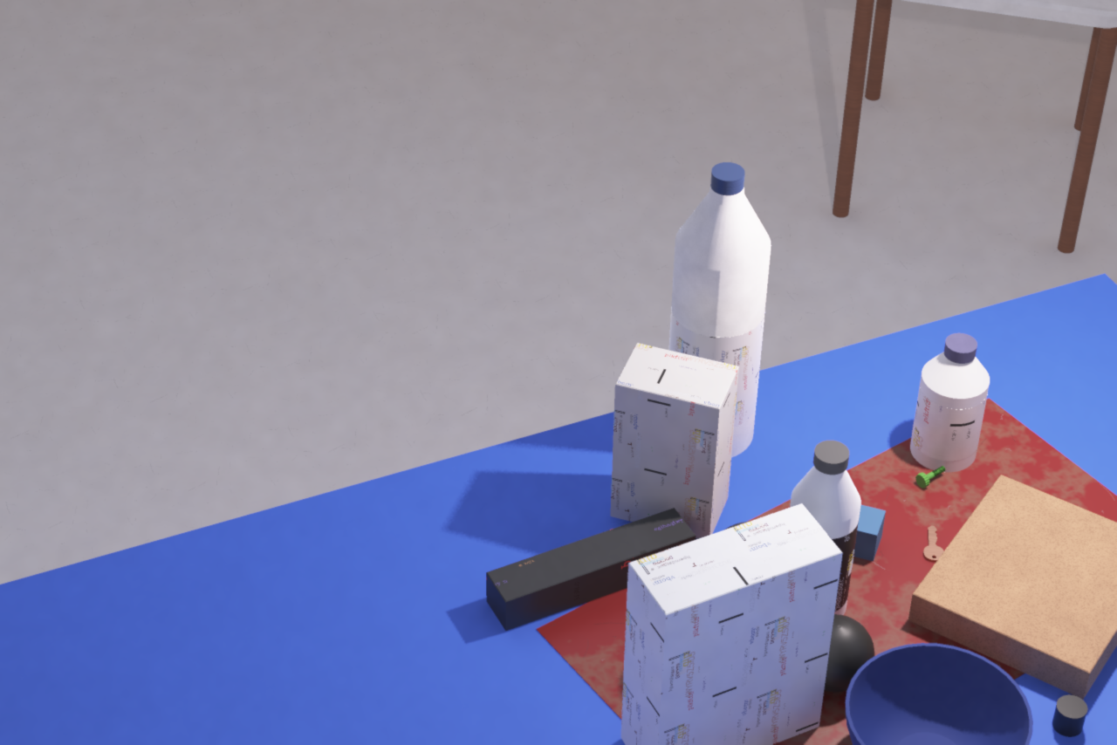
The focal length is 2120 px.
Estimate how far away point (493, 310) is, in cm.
340.2
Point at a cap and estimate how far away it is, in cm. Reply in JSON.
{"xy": [1069, 715], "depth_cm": 179.1}
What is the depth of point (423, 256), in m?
3.511
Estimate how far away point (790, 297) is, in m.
3.438
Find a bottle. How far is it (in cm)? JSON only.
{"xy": [723, 289], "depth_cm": 193.2}
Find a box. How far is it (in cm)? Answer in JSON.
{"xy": [730, 635], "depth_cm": 167.3}
